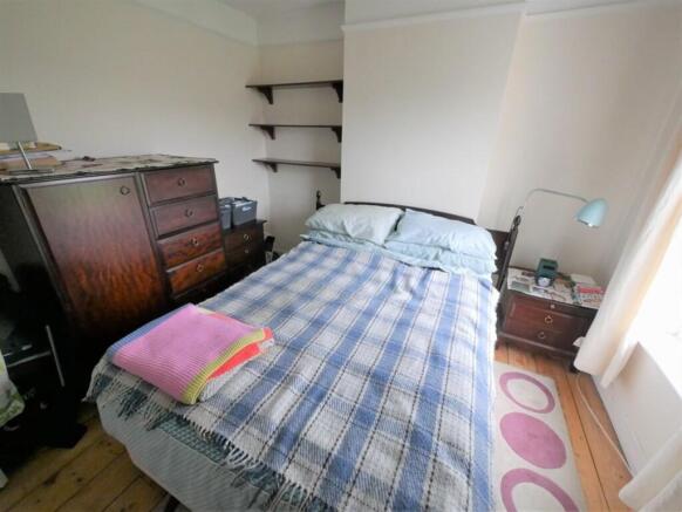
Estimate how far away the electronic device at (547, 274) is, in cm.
194.4
